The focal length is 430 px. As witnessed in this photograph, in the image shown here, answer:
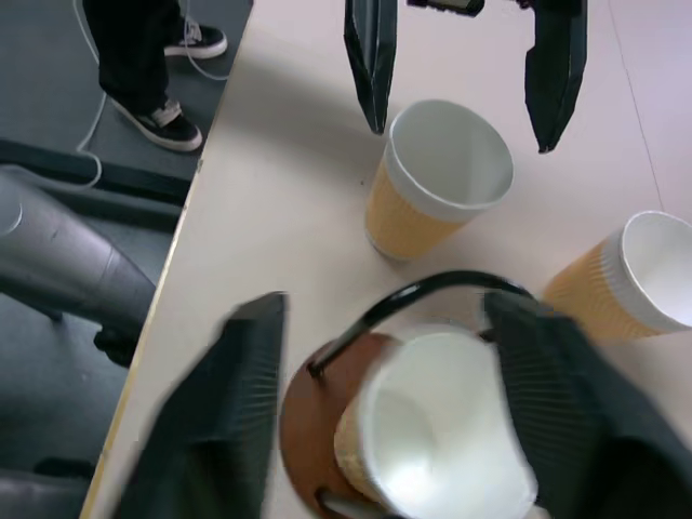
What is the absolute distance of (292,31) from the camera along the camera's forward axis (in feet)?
1.179

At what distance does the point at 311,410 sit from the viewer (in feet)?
0.757

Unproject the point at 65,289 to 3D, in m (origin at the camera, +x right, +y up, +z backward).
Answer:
(-0.273, -0.029, -0.418)

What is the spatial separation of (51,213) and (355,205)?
0.970 ft

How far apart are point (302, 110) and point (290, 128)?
0.068 feet

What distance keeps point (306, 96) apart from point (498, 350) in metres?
0.288

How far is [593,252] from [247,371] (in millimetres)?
257

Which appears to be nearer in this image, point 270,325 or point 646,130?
point 270,325

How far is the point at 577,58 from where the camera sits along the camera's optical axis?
0.566ft

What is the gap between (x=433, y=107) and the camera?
0.245 meters

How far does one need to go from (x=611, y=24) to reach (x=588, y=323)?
41.7 centimetres

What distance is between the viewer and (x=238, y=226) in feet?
0.904

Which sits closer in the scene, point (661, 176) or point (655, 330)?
point (655, 330)

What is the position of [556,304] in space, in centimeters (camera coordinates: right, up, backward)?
(14.7, -3.0, -29.0)

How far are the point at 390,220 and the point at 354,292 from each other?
0.054 meters

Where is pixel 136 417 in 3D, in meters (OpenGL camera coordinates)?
(-0.106, -0.081, -0.218)

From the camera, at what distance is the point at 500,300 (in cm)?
9.9

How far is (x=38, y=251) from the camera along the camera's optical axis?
15.01 inches

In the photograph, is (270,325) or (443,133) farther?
(443,133)

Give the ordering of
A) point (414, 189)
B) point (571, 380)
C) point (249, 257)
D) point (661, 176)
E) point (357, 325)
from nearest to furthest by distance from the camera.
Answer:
point (571, 380) < point (357, 325) < point (414, 189) < point (249, 257) < point (661, 176)

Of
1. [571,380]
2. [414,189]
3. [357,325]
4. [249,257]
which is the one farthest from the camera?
[249,257]

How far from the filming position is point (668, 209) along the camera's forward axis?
1.274 feet

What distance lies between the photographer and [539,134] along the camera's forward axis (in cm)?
18.6
